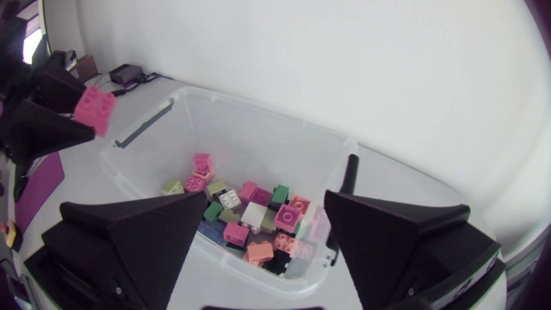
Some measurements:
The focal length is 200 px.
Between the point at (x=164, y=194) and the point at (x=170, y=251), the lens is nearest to the point at (x=170, y=251).
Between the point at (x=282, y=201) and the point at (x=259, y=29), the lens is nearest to the point at (x=282, y=201).
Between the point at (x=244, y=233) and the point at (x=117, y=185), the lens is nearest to the point at (x=117, y=185).
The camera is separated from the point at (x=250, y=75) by 53.5 cm.
